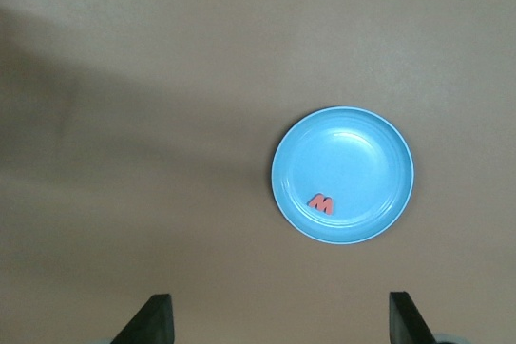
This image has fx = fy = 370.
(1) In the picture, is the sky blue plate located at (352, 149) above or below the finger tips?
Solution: In the picture, the sky blue plate located at (352, 149) is above the finger tips.
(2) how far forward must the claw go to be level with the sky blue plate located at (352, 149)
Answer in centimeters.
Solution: About 36.3 cm, forward only.
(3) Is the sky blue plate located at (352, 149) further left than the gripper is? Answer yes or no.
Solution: No
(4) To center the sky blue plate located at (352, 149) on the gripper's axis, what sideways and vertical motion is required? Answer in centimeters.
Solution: Move the gripper 7.9 cm right and 3.8 cm up.
